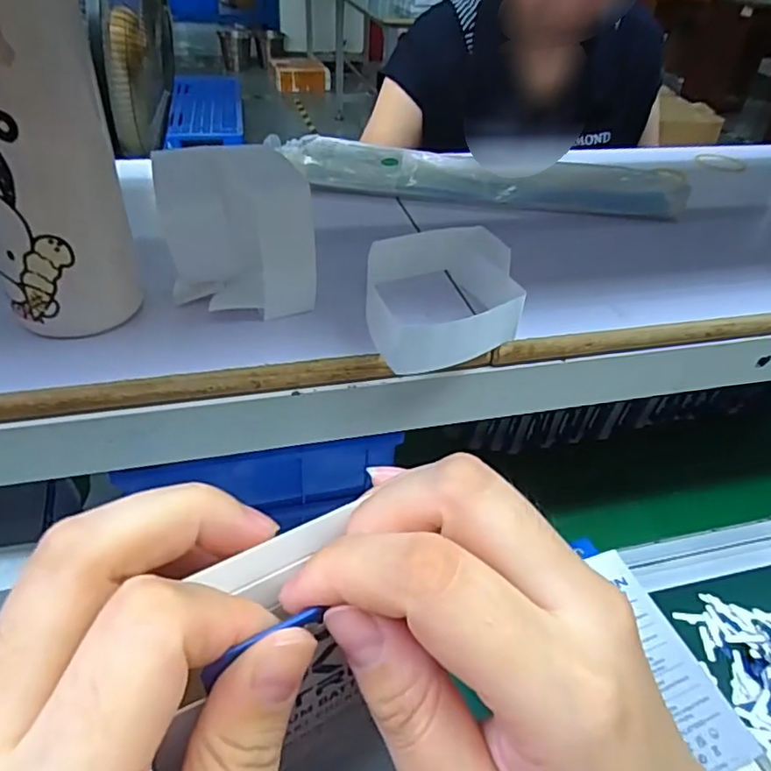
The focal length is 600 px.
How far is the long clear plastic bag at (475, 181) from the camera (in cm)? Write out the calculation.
Edge pixels: (287, 159), (687, 199)
True size ≈ 33.1 cm
Size in the image = √((687 - 287)² + (199 - 159)²) = 402 px
Depth = focal length × true size / size in the image = 600 × 33.1 / 402 = 49.4 cm
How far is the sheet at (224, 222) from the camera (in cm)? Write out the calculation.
Edge pixels: (263, 145), (263, 318)
True size ≈ 8.9 cm
Size in the image = 318 - 145 = 173 px
Depth = focal length × true size / size in the image = 600 × 8.9 / 173 = 30.9 cm
